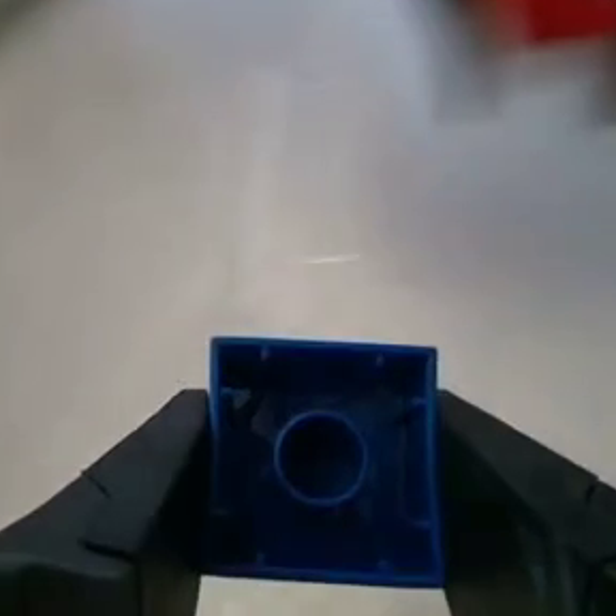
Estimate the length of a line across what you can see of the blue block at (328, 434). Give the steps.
Real size: about 3.2 cm
Opposite edges: (321, 581), (333, 344)
Size in the image = sqrt((333 - 321)^2 + (581 - 344)^2) = 237 px
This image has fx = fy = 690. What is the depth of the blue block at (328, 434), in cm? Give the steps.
Distance from the camera = focal length * real size / size in the image = 690 * 3.2 / 237 = 9.3 cm
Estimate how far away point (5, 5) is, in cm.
47.6
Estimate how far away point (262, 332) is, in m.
0.31
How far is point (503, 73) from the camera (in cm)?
33.9
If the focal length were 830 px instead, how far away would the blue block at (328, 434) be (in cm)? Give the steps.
Distance from the camera = focal length * real size / size in the image = 830 * 3.2 / 237 = 11.2 cm
